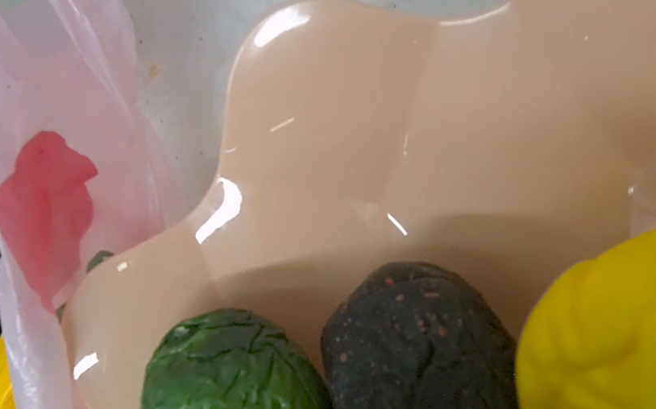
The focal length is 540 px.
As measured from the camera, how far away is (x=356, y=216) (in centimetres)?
16.9

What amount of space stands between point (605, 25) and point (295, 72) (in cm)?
7.4

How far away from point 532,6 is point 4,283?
15.2 centimetres

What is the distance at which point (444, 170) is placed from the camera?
15.8 centimetres

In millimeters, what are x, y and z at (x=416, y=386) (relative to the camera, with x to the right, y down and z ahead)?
(20, 40, 121)

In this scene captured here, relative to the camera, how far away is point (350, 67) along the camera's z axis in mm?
149

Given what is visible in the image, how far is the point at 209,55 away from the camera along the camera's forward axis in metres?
0.25

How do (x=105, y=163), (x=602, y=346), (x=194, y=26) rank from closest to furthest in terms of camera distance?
(x=602, y=346)
(x=105, y=163)
(x=194, y=26)

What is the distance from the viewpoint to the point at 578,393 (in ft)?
0.32

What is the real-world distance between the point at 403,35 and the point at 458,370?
7.9cm

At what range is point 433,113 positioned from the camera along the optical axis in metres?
0.15

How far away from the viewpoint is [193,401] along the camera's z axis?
0.12m

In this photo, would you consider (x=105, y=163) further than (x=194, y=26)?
No

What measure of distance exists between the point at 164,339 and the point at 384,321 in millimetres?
65

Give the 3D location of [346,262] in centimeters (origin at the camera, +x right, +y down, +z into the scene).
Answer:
(0.6, 1.8, 17.0)

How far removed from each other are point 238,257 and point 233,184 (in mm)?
21

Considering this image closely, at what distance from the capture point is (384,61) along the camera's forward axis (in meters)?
0.15

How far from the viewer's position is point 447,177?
0.518 feet

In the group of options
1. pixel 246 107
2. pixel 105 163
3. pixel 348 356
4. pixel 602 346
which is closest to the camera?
pixel 602 346

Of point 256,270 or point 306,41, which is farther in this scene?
point 256,270

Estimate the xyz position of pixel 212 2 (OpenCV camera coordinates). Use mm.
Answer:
(-52, -82, 257)

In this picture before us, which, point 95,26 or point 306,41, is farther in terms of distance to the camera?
point 95,26

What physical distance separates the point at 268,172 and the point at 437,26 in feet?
0.19
